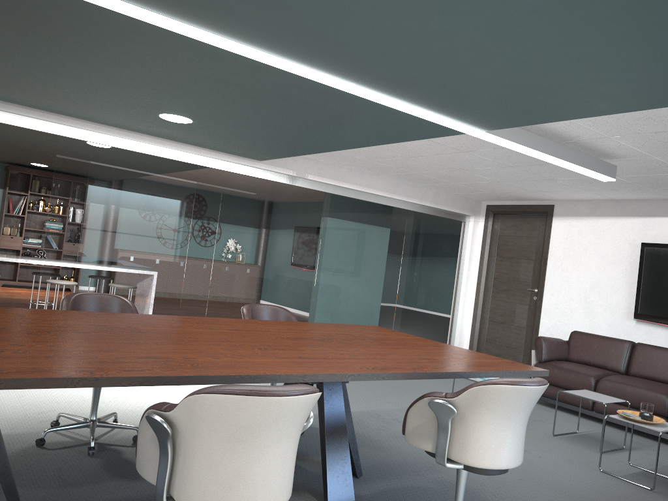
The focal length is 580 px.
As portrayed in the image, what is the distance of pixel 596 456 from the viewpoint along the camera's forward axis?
4.02 metres

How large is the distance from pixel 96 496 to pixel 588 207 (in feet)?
19.8

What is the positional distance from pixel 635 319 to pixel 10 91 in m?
6.09

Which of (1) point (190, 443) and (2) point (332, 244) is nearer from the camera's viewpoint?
(1) point (190, 443)

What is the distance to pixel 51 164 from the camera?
884cm

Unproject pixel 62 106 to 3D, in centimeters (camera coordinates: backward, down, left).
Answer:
(-445, -111, 208)

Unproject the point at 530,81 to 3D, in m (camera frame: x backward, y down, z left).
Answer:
(-2.60, -0.76, -0.88)

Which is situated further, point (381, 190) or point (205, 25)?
point (381, 190)

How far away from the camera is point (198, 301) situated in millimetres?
5745

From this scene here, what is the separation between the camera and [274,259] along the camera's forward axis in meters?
6.22

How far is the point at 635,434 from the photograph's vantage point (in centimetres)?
482

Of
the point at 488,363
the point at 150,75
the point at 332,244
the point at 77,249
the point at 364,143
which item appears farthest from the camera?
the point at 332,244

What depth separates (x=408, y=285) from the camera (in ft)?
24.3

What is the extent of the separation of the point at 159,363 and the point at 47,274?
3553 millimetres

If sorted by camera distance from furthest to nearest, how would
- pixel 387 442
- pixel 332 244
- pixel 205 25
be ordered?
1. pixel 332 244
2. pixel 387 442
3. pixel 205 25

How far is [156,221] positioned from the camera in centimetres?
545

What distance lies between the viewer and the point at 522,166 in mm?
5290

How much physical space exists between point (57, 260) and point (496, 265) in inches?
210

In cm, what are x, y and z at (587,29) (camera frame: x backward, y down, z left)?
(-202, -77, -88)

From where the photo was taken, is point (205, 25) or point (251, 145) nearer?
point (205, 25)

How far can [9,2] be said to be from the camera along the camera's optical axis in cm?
246

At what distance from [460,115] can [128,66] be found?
6.12 ft

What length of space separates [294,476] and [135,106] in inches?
109
